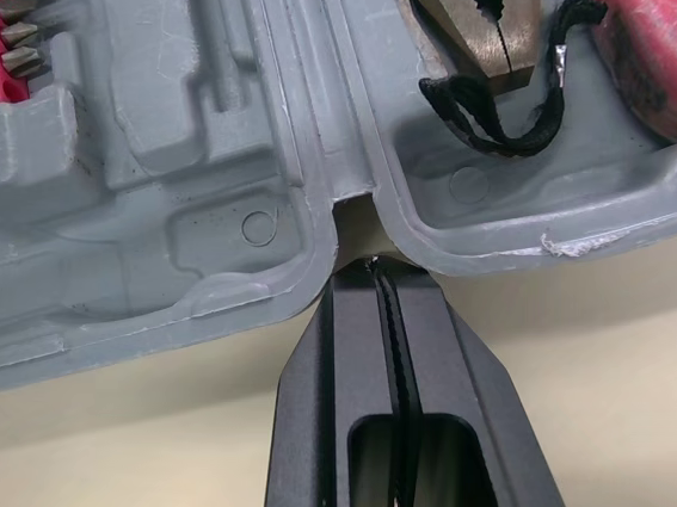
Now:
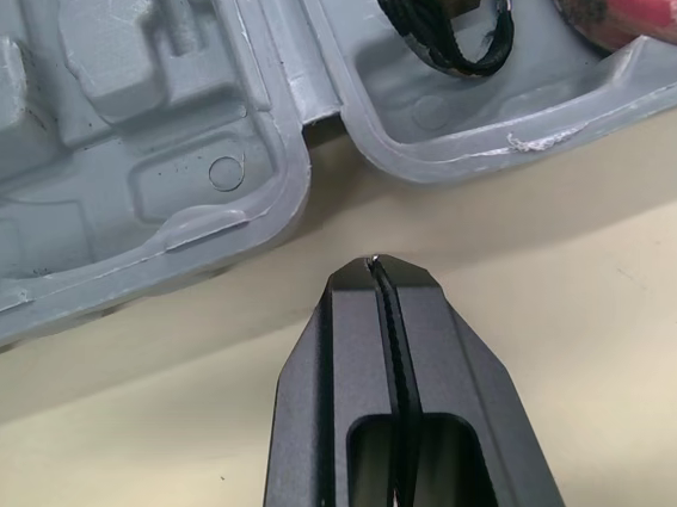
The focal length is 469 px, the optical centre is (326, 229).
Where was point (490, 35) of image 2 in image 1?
[538, 108]
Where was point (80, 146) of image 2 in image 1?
[123, 189]
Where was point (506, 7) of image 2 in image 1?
[558, 83]
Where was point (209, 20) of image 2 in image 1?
[253, 80]
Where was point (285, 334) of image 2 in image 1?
hidden
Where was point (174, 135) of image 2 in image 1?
[211, 190]
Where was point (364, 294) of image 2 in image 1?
on the gripper
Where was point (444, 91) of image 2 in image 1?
[485, 166]
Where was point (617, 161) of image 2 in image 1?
[667, 251]
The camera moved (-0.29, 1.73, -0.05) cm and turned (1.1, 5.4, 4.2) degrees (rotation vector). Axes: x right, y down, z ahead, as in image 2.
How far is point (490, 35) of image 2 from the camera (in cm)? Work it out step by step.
Match in image 1: (538, 108)
Lens distortion: small
Without the rotation = (538, 108) rotated by (-1.1, -5.4, -4.2) degrees = (477, 109)
Parallax in y = 109 - 35 = 74 px
Pixels from centre = 109 - 229 = -120 px
Depth = (focal length * move down - pixels from centre * move ahead) / parallax = (469 * 1.73 - (-120) * (-0.05)) / 74 = (811.37 - 6) / 74 = 805.37 / 74 = 10.9 cm
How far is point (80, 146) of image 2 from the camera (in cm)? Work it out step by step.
Match in image 1: (123, 189)
Lens distortion: small
Without the rotation = (123, 189) rotated by (-1.1, -5.4, -4.2) degrees = (66, 214)
Parallax in y = 214 - 146 = 68 px
Pixels from centre = 214 - 229 = -15 px
Depth = (focal length * move down - pixels from centre * move ahead) / parallax = (469 * 1.73 - (-15) * (-0.05)) / 68 = (811.37 - 0.75) / 68 = 810.62 / 68 = 11.9 cm
